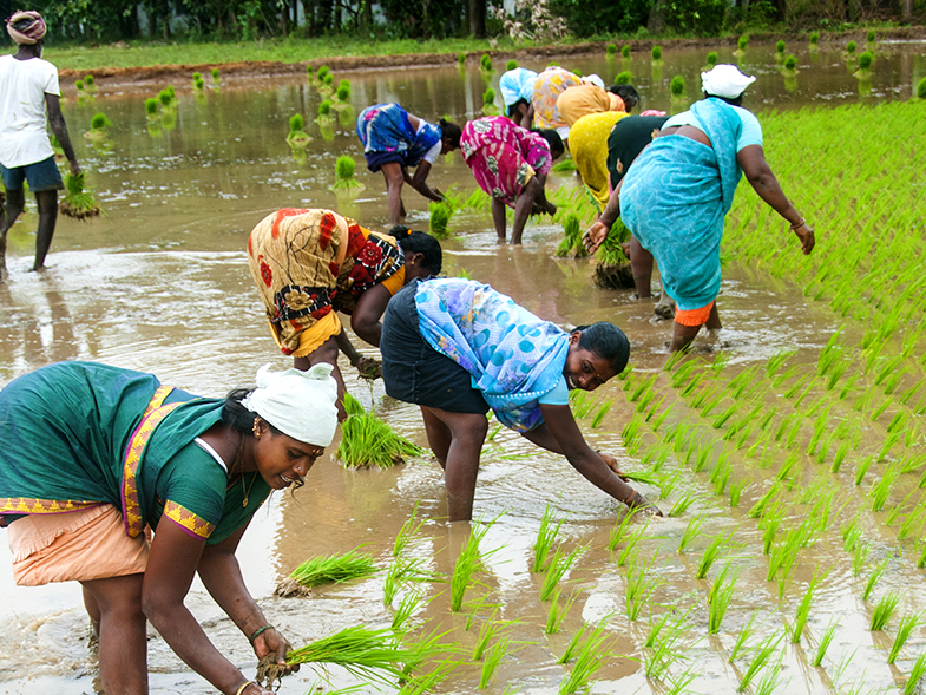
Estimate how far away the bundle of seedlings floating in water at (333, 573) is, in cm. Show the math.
Endpoints: (275, 590), (371, 556)
True size ≈ 32.8 cm
Apparent size = √((371 − 275)² + (590 − 556)²) = 102 px
Focal length ≈ 1030 px
Distance from the camera = focal length × true size ÷ apparent size = 1030 × 32.8 ÷ 102 = 331.2 cm
